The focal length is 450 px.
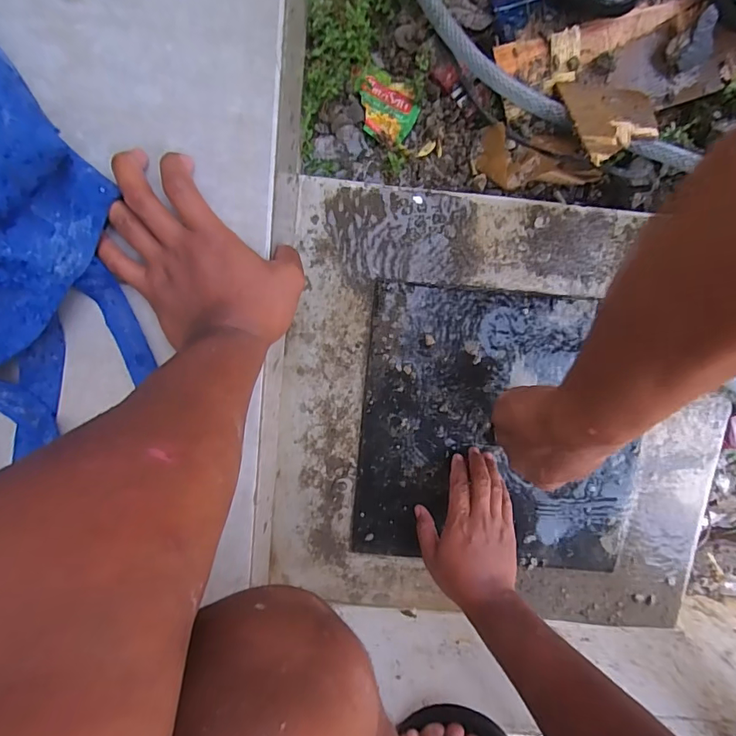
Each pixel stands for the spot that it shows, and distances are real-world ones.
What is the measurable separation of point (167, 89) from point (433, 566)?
19.26 inches

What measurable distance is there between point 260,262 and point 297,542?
385mm

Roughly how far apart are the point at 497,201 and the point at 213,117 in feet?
1.022

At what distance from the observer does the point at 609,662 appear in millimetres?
535

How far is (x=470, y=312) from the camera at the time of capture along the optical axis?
20.52 inches

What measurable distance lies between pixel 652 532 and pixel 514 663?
11.85 inches

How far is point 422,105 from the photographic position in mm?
520

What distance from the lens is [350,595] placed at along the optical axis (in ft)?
1.917

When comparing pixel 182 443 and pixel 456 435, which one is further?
pixel 456 435

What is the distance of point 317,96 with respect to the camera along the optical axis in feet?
1.547

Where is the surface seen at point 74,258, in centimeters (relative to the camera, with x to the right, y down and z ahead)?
(-21.4, -7.9, 32.8)

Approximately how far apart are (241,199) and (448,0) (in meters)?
0.383

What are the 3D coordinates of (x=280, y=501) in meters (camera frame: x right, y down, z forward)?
(-0.108, 0.165, 0.556)

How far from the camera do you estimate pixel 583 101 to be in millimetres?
490

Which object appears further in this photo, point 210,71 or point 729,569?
point 729,569

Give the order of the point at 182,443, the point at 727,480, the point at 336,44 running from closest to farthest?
the point at 182,443, the point at 336,44, the point at 727,480

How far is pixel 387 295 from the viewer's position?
0.516m

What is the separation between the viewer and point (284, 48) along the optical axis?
13.16 inches

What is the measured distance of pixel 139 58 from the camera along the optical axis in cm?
32.6

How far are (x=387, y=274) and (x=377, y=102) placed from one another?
19.3cm

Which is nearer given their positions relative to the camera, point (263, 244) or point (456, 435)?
point (263, 244)

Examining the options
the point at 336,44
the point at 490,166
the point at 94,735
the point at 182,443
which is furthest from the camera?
the point at 490,166

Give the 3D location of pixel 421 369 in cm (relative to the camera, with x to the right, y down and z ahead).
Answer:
(6.3, 0.2, 52.6)
